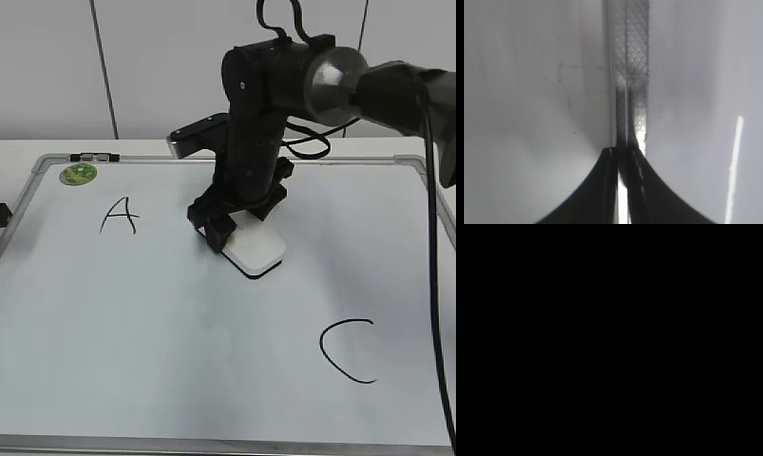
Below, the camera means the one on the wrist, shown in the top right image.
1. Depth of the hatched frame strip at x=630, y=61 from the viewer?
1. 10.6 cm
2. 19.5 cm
1
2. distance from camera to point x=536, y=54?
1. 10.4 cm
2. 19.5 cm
1
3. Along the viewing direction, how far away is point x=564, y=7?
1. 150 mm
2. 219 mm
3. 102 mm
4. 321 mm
3
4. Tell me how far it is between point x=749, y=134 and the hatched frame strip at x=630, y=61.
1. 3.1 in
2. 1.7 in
1
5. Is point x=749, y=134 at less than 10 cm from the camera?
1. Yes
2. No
2
